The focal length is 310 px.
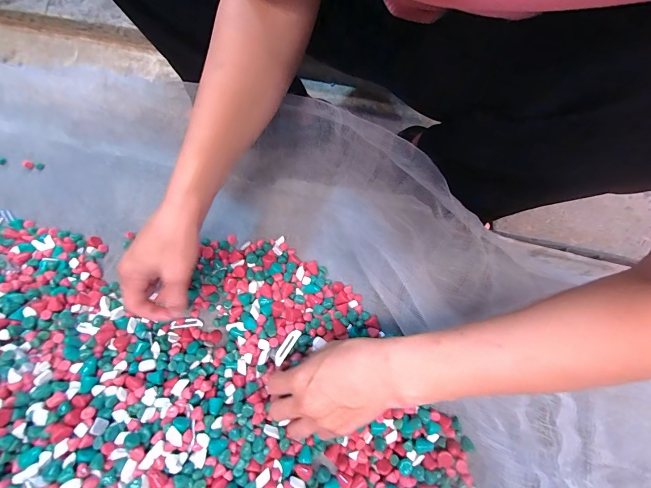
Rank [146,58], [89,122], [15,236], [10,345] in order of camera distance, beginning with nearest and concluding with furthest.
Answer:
[10,345] < [15,236] < [89,122] < [146,58]

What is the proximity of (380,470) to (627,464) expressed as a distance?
0.738 ft

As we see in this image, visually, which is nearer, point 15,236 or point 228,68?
point 228,68

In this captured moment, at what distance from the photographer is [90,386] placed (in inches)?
11.56

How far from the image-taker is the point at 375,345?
0.242m

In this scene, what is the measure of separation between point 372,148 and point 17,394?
412 millimetres

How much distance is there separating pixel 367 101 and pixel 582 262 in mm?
448

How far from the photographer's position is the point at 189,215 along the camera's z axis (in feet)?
0.907

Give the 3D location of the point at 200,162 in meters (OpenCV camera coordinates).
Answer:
(-0.110, -0.072, 0.273)

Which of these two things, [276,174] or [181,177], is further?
[276,174]

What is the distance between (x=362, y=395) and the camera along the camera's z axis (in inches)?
9.23

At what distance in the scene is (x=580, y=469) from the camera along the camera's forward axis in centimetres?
27.4

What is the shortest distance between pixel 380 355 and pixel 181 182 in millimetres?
222

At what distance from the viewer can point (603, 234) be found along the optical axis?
508mm

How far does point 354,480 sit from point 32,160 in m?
0.565

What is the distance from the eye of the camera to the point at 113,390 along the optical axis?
0.952ft

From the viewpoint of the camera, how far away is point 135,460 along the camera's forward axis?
0.866 ft

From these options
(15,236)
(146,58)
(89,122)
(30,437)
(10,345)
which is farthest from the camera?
(146,58)

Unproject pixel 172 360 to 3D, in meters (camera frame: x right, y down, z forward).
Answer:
(-0.160, 0.122, 0.322)

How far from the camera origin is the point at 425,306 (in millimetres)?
292

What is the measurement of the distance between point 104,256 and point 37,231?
9.7 centimetres

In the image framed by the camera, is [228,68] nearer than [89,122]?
Yes

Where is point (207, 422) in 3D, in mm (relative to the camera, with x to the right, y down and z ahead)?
(-110, 167, 288)
